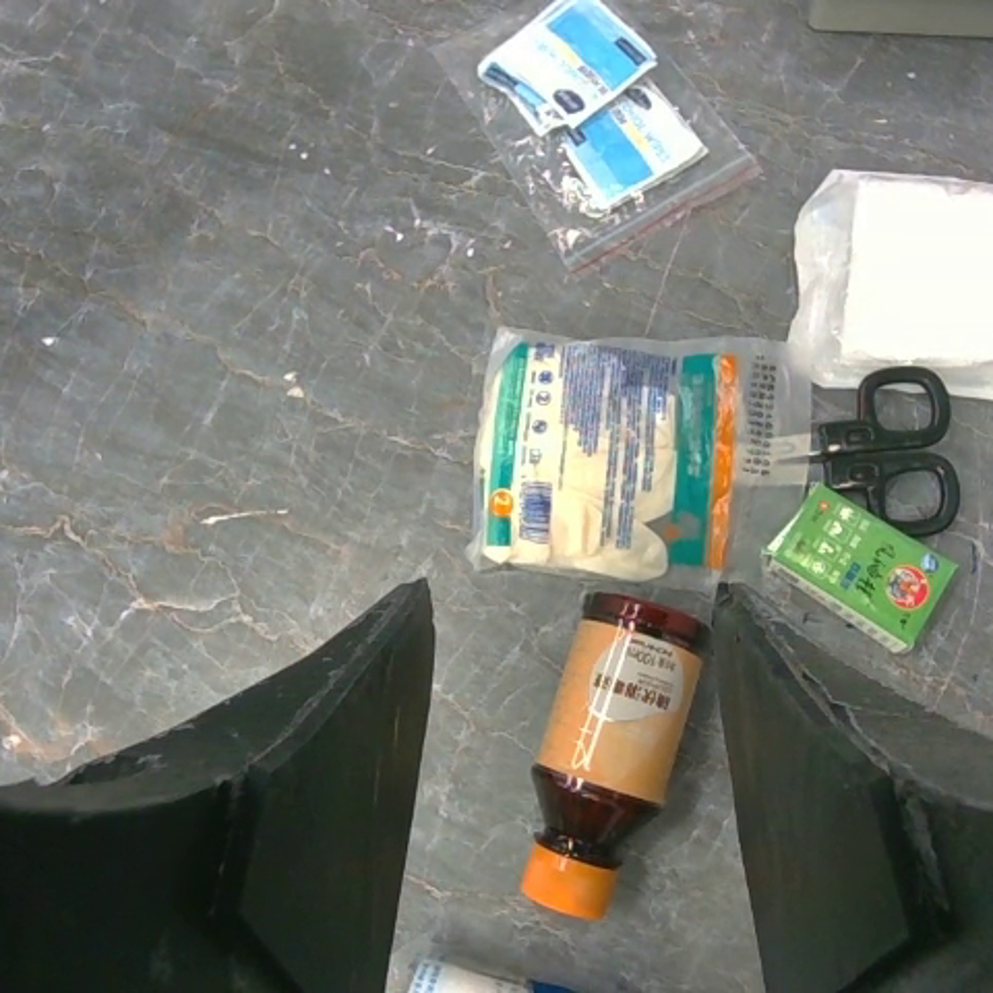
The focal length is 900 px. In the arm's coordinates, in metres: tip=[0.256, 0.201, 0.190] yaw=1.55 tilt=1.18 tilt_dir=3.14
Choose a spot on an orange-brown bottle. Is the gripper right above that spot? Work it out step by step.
Orange-brown bottle: at (600, 774)
Going straight down, the gripper lands at: (595, 680)
Offset right in the picture ≈ 0.002 m
Offset up in the picture ≈ -0.029 m
Picture right, in the arm's axes = (cos(yaw), sin(yaw)) = (cos(1.55), sin(1.55)) = (0.021, 1.000)
Picture up, in the arm's axes = (-sin(yaw), cos(yaw)) = (-1.000, 0.021)
Move = offset right · picture right + offset up · picture up = 0.002 · (0.021, 1.000) + (-0.029) · (-1.000, 0.021) = (0.029, 0.001) m
Target = tip + move = (0.256, 0.201) + (0.029, 0.001) = (0.285, 0.202) m
Length of the move = √(0.029² + 0.001²) = 0.029 m
Lined up (within 0.02 m)? 0.029 ≥ 0.02, so no
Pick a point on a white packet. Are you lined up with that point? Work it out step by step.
White packet: at (960, 249)
Going straight down, the gripper lands at: (595, 680)
Offset right in the picture ≈ 0.142 m
Offset up in the picture ≈ 0.165 m
Picture right, in the arm's axes = (cos(yaw), sin(yaw)) = (cos(1.55), sin(1.55)) = (0.021, 1.000)
Picture up, in the arm's axes = (-sin(yaw), cos(yaw)) = (-1.000, 0.021)
Move = offset right · picture right + offset up · picture up = 0.142 · (0.021, 1.000) + 0.165 · (-1.000, 0.021) = (-0.162, 0.145) m
Target = tip + move = (0.256, 0.201) + (-0.162, 0.145) = (0.094, 0.346) m
Length of the move = √((-0.162)² + 0.145²) = 0.217 m
Lined up (within 0.02 m)? 0.217 ≥ 0.02, so no
